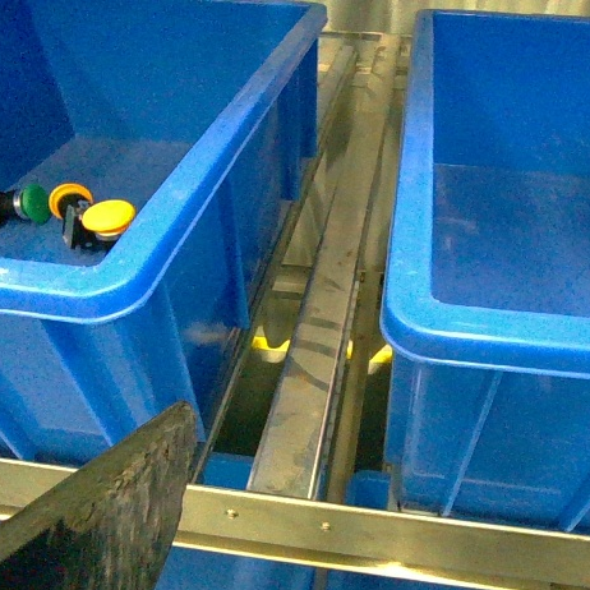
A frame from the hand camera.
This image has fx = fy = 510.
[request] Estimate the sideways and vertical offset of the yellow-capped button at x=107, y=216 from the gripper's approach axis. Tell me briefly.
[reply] It's 9.2 inches left and 3.3 inches down.
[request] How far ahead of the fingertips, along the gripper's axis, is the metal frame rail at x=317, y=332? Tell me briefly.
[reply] Something like 9.5 inches.
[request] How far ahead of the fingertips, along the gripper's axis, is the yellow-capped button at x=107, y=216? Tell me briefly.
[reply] Something like 14.4 inches.
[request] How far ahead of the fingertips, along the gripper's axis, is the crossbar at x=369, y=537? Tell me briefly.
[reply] Something like 4.1 inches.
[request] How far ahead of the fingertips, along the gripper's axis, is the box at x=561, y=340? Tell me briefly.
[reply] Something like 2.7 inches.
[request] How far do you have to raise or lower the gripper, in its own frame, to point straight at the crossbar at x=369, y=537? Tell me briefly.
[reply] Shift 7.0 inches down.
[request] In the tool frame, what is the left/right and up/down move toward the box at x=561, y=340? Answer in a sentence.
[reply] It's 2.4 inches right and 1.0 inches down in the gripper's frame.
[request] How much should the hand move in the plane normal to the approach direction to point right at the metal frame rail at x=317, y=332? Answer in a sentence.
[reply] It's 1.5 inches left and 5.1 inches down in the gripper's frame.
